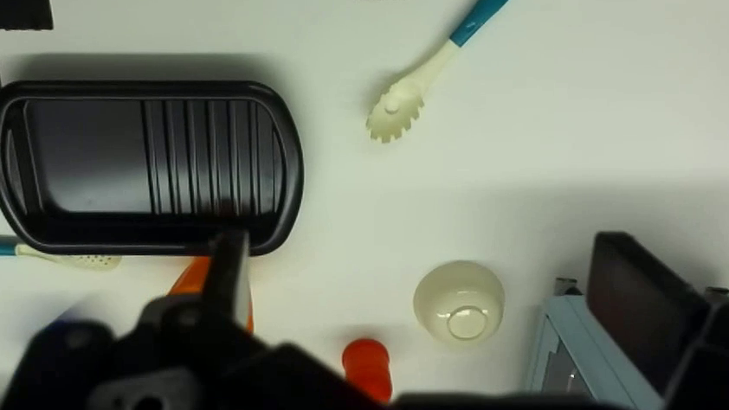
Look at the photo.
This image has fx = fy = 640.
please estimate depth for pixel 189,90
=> The z-distance from the camera to pixel 189,90 is 0.471 m.
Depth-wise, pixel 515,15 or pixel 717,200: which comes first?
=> Looking at pixel 515,15 and pixel 717,200, what sits nearer the lens is pixel 515,15.
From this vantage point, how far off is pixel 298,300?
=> From the lens, pixel 298,300 is about 0.597 m away.
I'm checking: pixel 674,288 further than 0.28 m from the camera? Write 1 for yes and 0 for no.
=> 0
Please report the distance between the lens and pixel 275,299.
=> Measured from the camera, pixel 275,299 is 0.595 m away.
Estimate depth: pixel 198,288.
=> From the viewpoint of this photo, pixel 198,288 is 0.503 m away.
